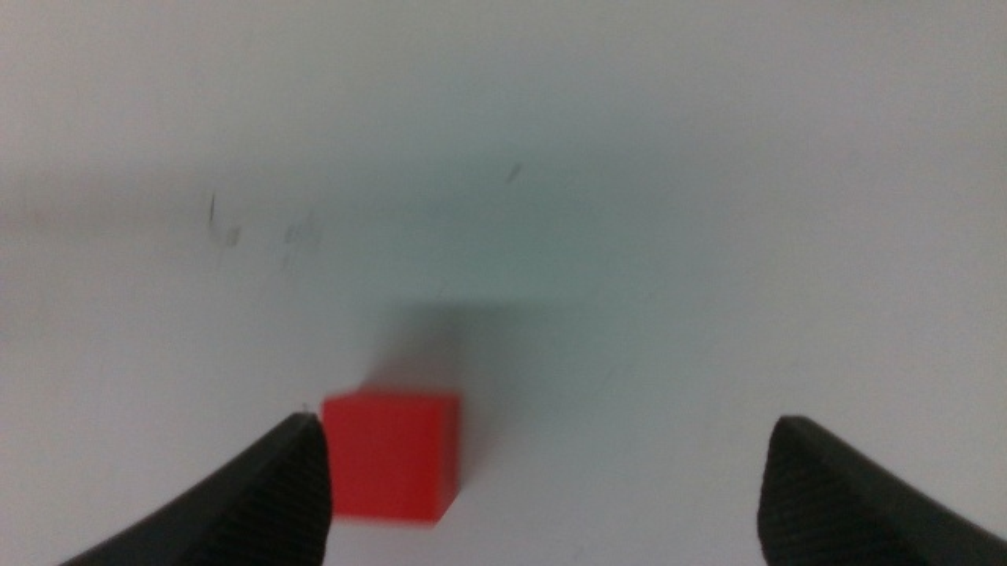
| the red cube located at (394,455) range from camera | 29.2 centimetres |
